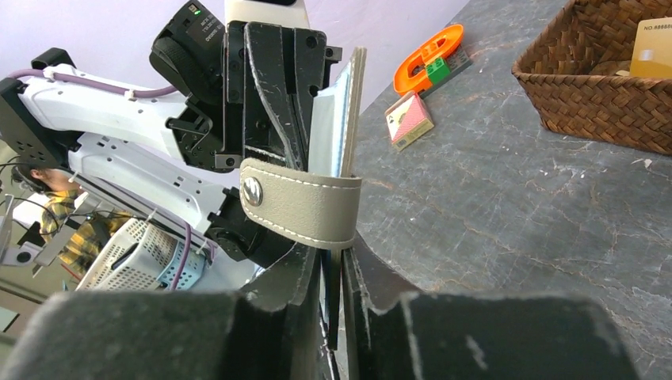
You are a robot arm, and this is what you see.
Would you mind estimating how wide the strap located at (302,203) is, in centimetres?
2.1 centimetres.

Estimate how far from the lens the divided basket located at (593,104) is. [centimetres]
26.6 centimetres.

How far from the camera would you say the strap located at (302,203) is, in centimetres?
10.0 centimetres.

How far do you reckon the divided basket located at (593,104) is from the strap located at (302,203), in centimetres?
28.0 centimetres.

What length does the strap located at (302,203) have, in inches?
1.5 inches.

